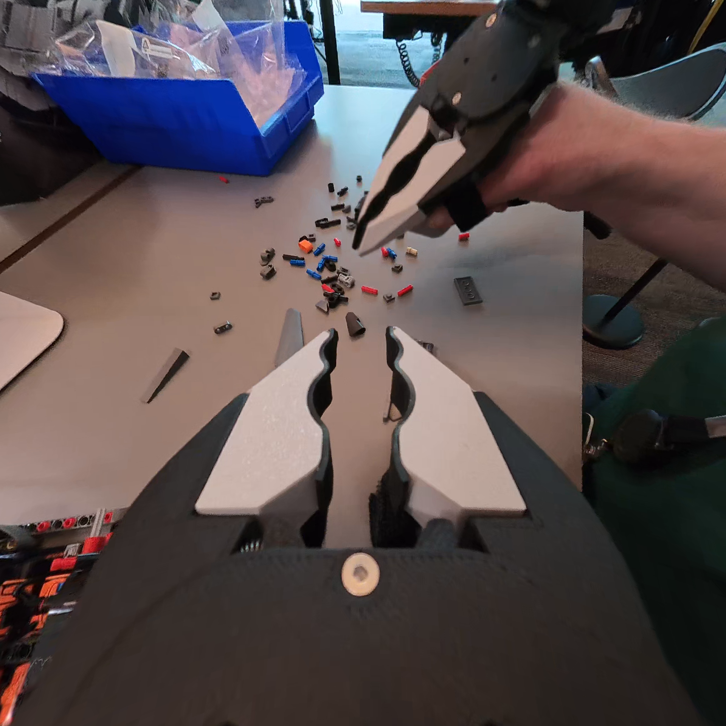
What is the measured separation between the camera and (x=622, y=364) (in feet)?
3.453

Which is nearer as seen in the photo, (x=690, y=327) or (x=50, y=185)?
(x=50, y=185)

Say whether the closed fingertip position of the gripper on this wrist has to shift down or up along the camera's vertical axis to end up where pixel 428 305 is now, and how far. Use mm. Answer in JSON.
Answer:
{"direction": "up", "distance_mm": 36}

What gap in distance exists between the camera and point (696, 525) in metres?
0.137

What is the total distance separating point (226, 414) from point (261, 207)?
0.359m

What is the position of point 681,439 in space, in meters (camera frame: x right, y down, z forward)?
(0.160, 0.038, 0.153)

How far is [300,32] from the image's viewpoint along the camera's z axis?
0.421 m

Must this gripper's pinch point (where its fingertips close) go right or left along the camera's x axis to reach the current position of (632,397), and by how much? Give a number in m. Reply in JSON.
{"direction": "right", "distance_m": 0.183}

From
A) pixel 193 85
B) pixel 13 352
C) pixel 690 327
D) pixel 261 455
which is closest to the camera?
pixel 261 455

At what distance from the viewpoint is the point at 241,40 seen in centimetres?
42.3

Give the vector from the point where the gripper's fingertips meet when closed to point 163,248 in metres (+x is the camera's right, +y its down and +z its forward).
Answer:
(-0.223, -0.113, 0.188)

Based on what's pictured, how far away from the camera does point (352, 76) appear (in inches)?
102.35

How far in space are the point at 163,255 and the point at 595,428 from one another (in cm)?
43.3

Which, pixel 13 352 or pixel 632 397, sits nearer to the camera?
pixel 632 397

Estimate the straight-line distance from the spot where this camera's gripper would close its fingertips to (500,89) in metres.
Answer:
0.156

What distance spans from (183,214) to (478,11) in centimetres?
141.6

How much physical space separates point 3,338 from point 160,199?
0.230 m

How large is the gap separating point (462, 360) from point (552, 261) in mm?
150

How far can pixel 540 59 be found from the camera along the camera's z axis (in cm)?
15.6

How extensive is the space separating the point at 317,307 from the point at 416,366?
189mm

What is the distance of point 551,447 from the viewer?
20.3 centimetres

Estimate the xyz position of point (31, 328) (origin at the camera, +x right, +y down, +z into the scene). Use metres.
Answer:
(-0.309, -0.032, 0.283)

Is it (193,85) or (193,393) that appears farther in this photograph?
(193,85)

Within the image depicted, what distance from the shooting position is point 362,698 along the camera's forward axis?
0.038 meters

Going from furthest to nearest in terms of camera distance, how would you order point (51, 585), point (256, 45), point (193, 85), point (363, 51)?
point (363, 51), point (256, 45), point (193, 85), point (51, 585)

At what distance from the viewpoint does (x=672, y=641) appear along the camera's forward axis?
0.435 feet

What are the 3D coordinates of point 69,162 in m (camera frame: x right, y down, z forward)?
(-0.412, -0.281, 0.427)
